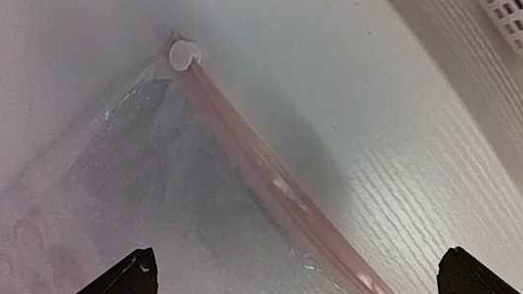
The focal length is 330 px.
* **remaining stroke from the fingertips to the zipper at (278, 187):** 0.077 m
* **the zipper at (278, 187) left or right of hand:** Left
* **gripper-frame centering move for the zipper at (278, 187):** 0.011 m to the left / 0.028 m down
